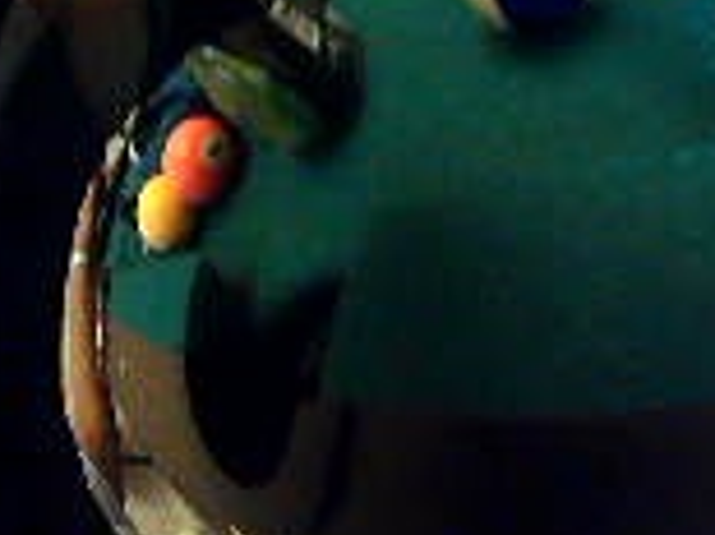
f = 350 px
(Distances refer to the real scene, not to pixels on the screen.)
**Pixel (306, 196) from pixel (634, 2), distance?**
19.4 centimeters

**Depth of pixel (546, 11) from the viewer?**
9.3 centimeters

**pixel (306, 196) further than 30 centimeters from cam
Return a boolean.**
False

**Distance from camera to pixel (408, 122): does it exceed 30 centimeters? Return a boolean.**
False

